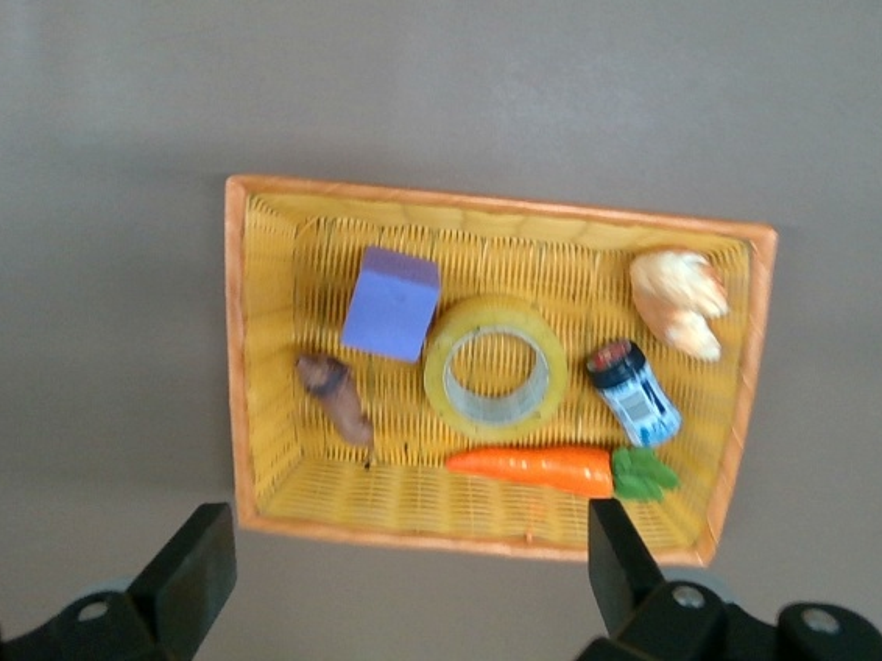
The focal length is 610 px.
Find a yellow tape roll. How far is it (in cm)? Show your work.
Pixel: (485, 418)
Edges: (496, 296), (496, 440)
Span in pixels = 440 − 296 = 144 px
True span ≈ 11.5 cm
Depth = focal length × true span ÷ span in pixels = 610 × 11.5 ÷ 144 = 48.7 cm
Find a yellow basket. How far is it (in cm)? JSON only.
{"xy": [298, 233], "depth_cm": 47.7}
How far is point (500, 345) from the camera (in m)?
0.513
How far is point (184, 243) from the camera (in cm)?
49.4
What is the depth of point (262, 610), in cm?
57.5
